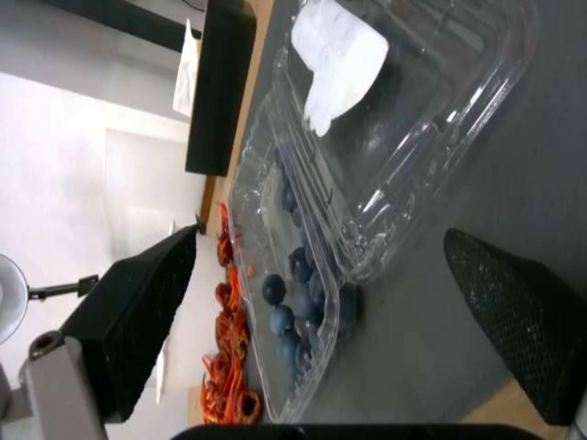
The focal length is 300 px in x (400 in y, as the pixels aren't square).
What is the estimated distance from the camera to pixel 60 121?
0.603 metres

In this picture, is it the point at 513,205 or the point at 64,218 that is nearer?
the point at 513,205

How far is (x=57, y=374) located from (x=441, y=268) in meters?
0.129

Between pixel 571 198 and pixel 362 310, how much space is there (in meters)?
0.103

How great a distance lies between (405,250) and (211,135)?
0.450 meters

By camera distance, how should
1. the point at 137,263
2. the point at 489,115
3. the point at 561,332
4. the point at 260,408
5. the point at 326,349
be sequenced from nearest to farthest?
the point at 561,332 < the point at 137,263 < the point at 489,115 < the point at 326,349 < the point at 260,408

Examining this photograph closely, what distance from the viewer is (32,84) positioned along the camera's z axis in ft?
1.823

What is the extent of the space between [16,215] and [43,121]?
0.719 feet

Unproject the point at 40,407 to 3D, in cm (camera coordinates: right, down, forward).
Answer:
(-4.9, 2.7, 5.7)

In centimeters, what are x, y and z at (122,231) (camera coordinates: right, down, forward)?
(-45.9, 1.6, 79.1)

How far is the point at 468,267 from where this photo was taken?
104 millimetres

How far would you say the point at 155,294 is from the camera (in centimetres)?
8.9

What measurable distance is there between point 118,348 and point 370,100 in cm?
16.0

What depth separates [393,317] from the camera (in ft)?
0.487

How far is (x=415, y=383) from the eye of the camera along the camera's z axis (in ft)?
0.437

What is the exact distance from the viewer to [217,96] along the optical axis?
495 millimetres

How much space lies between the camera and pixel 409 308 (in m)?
0.140

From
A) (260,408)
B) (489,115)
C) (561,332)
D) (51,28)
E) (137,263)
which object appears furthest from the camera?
(51,28)

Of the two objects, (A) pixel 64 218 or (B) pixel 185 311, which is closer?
(B) pixel 185 311

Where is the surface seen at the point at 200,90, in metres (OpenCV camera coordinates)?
(-0.152, -0.162, 0.482)

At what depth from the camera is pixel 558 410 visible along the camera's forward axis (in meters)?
0.070

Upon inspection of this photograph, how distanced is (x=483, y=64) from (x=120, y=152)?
0.686m

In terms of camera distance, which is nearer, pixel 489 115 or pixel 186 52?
pixel 489 115
